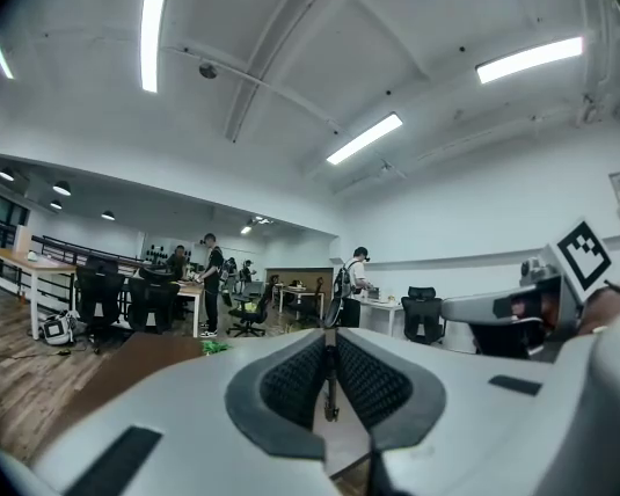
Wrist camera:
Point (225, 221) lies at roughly 5.19 metres from the camera.
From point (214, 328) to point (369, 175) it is 3.94 metres.
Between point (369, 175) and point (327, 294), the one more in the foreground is point (369, 175).
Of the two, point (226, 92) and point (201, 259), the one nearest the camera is point (226, 92).
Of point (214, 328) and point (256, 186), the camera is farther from point (256, 186).
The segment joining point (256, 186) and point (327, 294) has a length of 3.13 metres.
